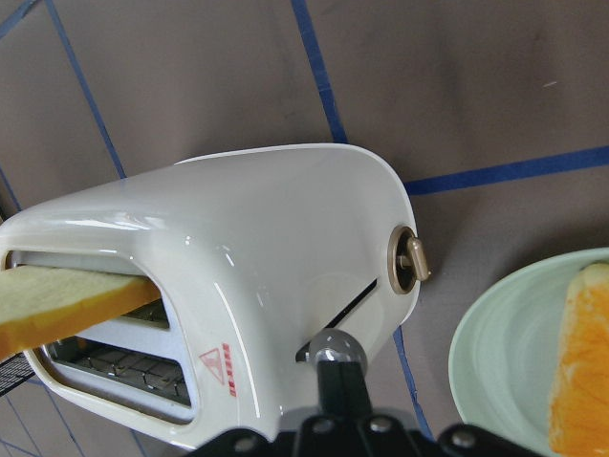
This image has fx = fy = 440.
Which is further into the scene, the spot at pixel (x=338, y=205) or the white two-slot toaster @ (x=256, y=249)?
The spot at pixel (x=338, y=205)

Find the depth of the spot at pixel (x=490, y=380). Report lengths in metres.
0.298 metres

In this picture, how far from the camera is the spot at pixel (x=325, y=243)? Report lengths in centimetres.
19.5 centimetres

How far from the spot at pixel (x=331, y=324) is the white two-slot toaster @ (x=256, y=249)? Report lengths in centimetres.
4.9 centimetres

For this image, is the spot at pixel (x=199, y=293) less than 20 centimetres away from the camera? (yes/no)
Yes

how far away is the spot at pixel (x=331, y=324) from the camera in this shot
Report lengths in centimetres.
18.9 centimetres

